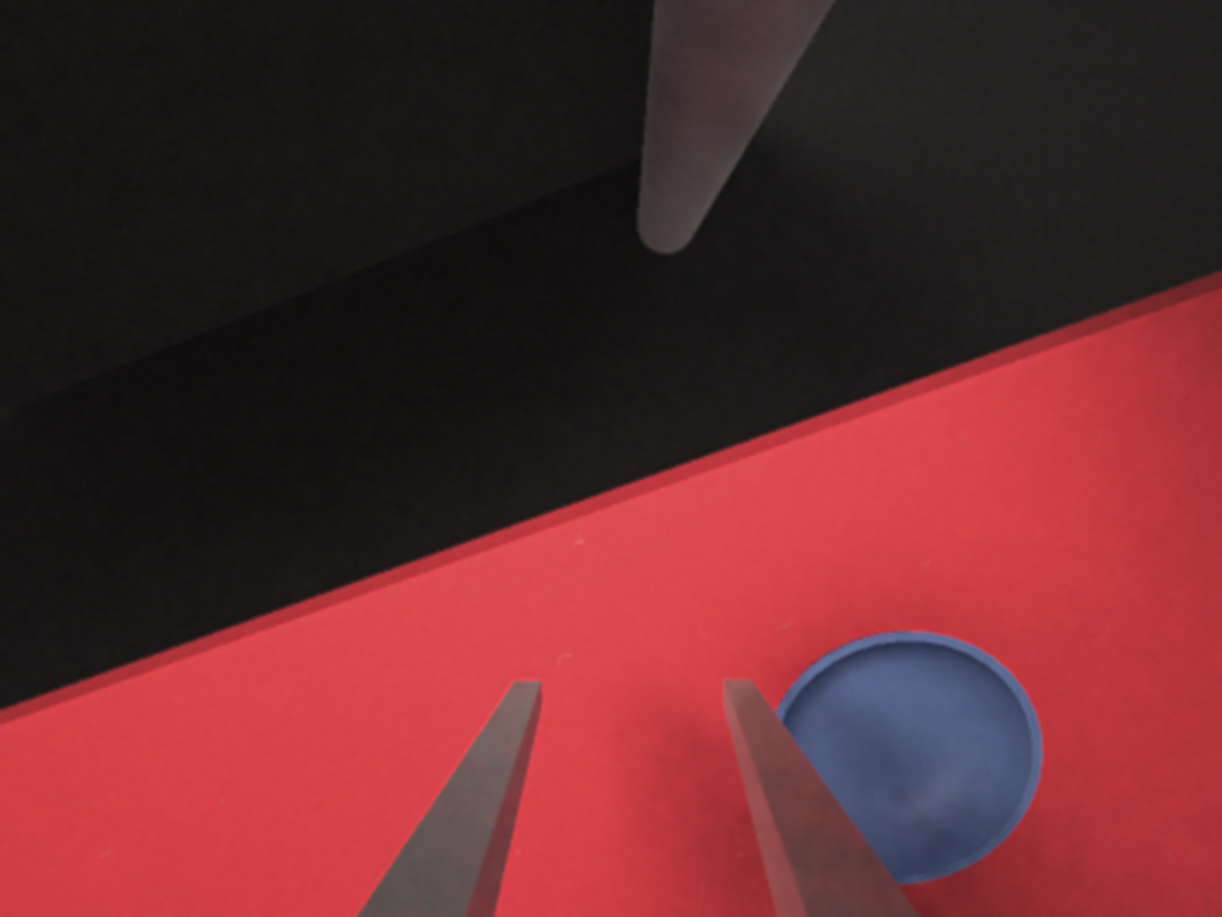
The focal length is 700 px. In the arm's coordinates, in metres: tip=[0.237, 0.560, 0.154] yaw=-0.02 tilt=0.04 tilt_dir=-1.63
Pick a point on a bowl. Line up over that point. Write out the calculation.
Bowl: at (920, 746)
Spot straight below the gripper: (631, 579)
Error right in the picture: about 0.097 m
Error up in the picture: about -0.059 m
Picture right, in the arm's axes = (cos(yaw), sin(yaw)) = (cos(-0.02), sin(-0.02)) = (1.000, -0.020)
Picture up, in the arm's axes = (-sin(yaw), cos(yaw)) = (0.020, 1.000)
Move = error right * picture right + error up * picture up = 0.097 * (1.000, -0.020) + (-0.059) * (0.020, 1.000) = (0.096, -0.061) m
New position = tip + move = (0.237, 0.560) + (0.096, -0.061) = (0.333, 0.499) m
Length of the move = sqrt(0.096^2 + (-0.061)^2) = 0.114 m
Lined up before the move (within 0.02 m)? 0.114 >= 0.02, so no
